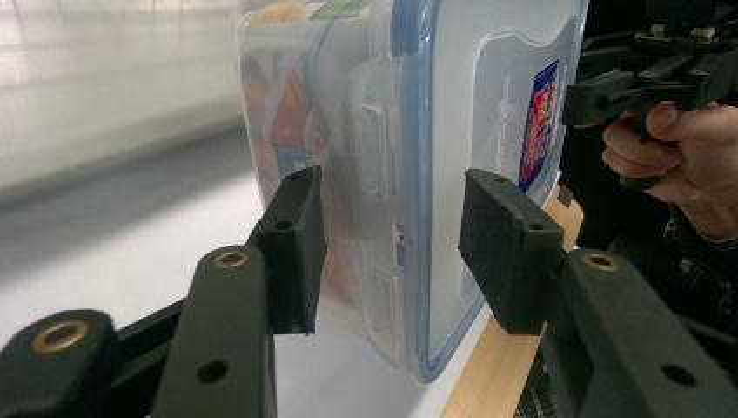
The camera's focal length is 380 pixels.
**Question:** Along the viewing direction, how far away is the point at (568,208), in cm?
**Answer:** 49.4 cm

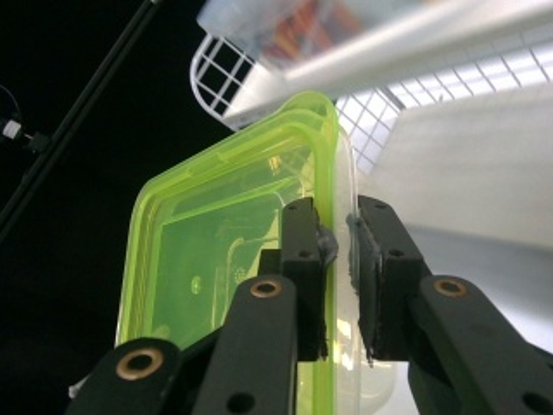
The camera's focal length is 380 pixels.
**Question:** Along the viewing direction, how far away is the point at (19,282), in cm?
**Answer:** 103.6 cm

